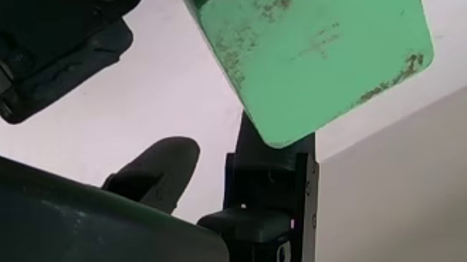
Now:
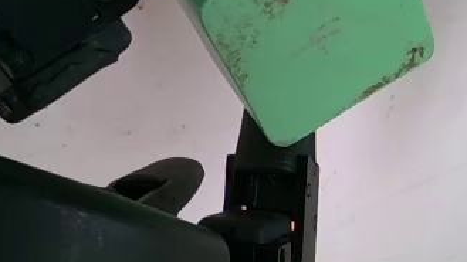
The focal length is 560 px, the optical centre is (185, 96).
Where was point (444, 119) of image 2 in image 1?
out of view
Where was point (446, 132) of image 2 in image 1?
out of view
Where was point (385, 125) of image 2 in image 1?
out of view
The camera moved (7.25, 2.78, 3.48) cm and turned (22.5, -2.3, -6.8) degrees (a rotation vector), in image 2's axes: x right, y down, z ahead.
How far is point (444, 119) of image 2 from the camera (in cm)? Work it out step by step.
Same point in image 1: out of view, so can't triangulate
Estimated depth ≈ 43.9 cm
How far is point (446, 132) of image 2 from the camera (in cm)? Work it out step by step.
Same point in image 1: out of view, so can't triangulate
Estimated depth ≈ 44.9 cm
